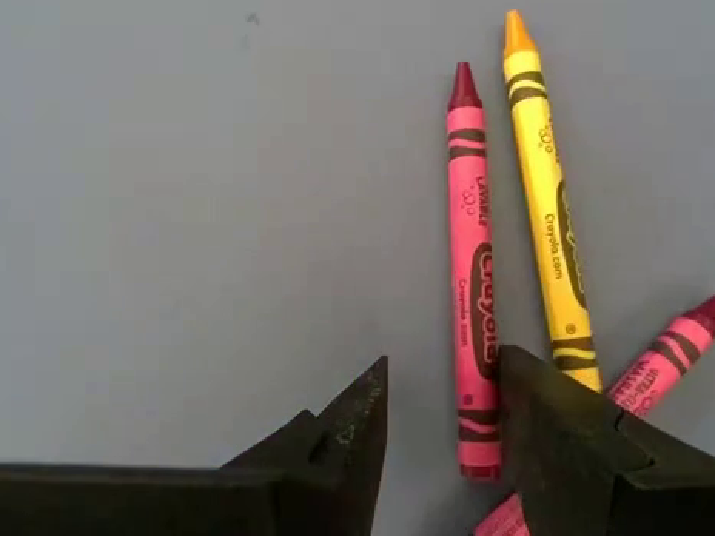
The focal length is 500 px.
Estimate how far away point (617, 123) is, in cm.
11.7
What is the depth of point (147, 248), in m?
0.111
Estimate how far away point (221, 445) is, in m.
0.105
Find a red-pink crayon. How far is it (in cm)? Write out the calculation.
Pixel: (469, 278)
Opposite edges: (466, 63), (479, 479)
Size in pixels = √((479 - 466)² + (479 - 63)²) = 416 px
True size ≈ 9.0 cm
Depth = focal length · true size / size in pixels = 500 · 9.0 / 416 = 10.8 cm
